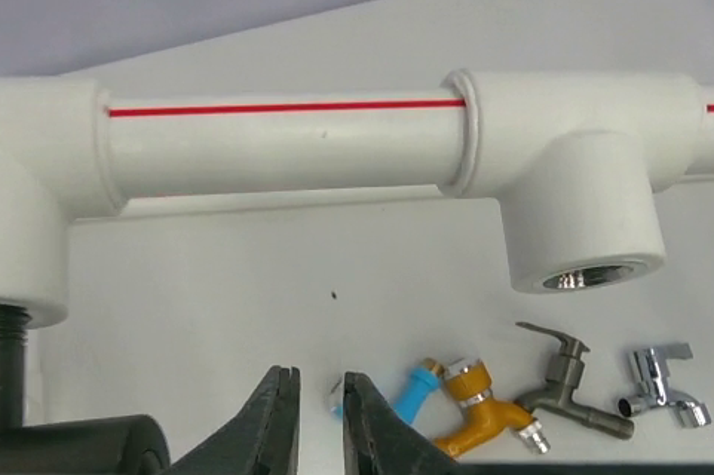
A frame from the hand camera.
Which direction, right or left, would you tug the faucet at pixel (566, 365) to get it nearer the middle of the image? Left.
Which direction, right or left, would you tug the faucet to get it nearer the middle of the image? Left.
